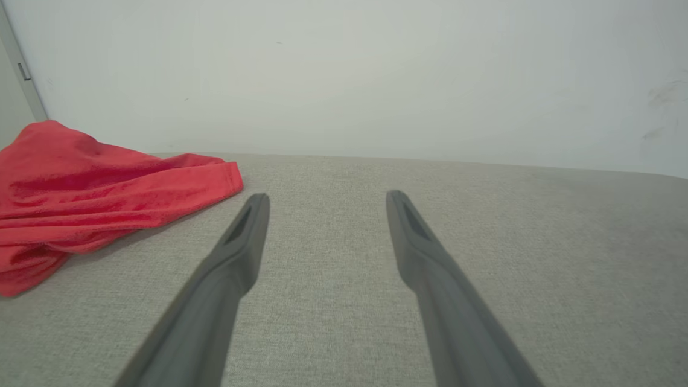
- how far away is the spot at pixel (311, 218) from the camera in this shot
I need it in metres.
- Estimated at 0.326 m.
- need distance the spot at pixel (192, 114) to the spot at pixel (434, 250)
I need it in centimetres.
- About 69.6 cm, straight-line.
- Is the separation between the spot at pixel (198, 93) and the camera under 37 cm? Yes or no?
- No
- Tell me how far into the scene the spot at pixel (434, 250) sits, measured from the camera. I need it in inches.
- The depth is 3.0 in.
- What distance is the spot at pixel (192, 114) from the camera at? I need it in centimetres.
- Estimated at 64.2 cm.
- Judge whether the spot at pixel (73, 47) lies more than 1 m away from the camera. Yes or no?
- No
